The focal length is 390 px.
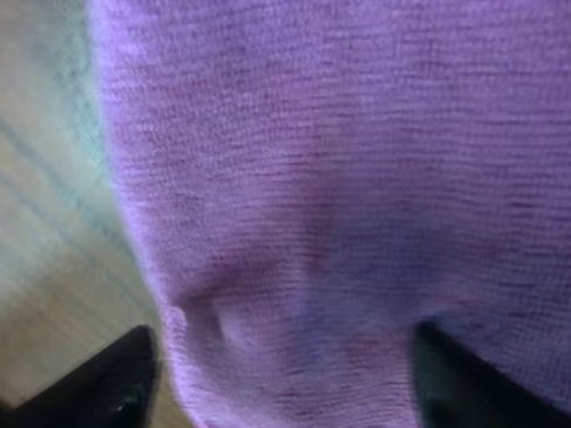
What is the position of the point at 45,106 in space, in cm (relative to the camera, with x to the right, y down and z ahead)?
(-5.8, -2.6, 9.1)

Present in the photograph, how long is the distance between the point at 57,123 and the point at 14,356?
0.103m

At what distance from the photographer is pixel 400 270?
8.6 cm

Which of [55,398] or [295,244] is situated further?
[295,244]

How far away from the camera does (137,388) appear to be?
8.6 cm

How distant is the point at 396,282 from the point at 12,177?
0.104 m

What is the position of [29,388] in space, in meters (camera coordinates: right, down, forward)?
(-0.103, 0.070, 0.151)

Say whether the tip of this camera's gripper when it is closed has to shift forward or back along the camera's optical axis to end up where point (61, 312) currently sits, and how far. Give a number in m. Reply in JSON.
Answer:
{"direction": "forward", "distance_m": 0.030}

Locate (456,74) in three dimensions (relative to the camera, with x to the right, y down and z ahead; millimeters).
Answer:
(30, -24, 67)

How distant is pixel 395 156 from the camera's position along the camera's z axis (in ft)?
0.248

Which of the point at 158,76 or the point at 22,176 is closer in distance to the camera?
the point at 158,76

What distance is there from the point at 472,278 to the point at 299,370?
0.161ft

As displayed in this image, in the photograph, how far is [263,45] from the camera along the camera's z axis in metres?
0.071

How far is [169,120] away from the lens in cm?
8.0

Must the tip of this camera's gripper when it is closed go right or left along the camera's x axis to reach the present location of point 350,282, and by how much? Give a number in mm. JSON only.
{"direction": "right", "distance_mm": 17}

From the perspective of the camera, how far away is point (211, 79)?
75mm

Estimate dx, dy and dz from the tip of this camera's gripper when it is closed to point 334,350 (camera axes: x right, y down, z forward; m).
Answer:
(0.014, 0.000, 0.003)

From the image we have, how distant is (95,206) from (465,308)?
95mm

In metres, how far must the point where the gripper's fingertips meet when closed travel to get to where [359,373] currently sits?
0.023

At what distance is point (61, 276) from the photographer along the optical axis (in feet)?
0.385

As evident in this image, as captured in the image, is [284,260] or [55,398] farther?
[284,260]

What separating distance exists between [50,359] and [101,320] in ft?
0.122

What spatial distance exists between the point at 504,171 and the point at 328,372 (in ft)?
0.211

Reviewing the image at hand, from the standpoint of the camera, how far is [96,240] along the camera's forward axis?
4.22 inches

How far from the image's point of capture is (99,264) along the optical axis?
111 millimetres
